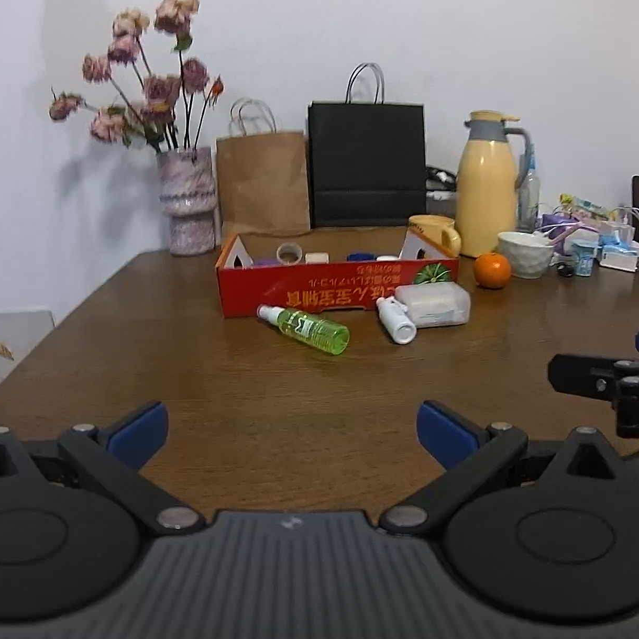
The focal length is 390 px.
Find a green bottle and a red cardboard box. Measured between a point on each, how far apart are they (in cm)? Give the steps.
Green bottle: at (306, 328), depth ~ 43.4 cm
Red cardboard box: at (315, 287), depth ~ 51.0 cm
Difference in the image plane ~ 5.1 cm
Depth difference = 51.0 - 43.4 = 7.6 cm
Total distance = sqrt(difference in the image plane**2 + depth difference**2) = sqrt(5.1**2 + 7.6**2) = 9.2 cm
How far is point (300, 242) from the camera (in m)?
0.718
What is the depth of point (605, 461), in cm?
6.4
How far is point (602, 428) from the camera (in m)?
0.263
